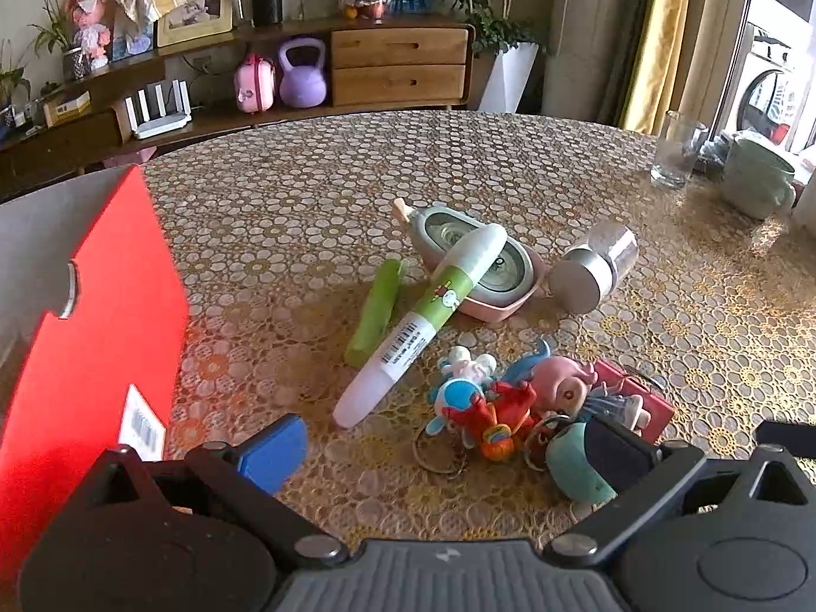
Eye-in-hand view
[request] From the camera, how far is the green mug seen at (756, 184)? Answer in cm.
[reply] 38.7 centimetres.
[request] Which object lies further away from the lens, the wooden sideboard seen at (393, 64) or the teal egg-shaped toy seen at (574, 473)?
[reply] The wooden sideboard.
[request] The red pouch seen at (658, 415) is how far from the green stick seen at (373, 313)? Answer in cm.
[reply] 16.1 centimetres.
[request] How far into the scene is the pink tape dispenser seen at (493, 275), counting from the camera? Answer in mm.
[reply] 262 millimetres.
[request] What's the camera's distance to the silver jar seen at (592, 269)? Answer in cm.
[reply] 24.9 centimetres.
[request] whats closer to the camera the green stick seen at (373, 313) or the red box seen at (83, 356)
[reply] The red box.
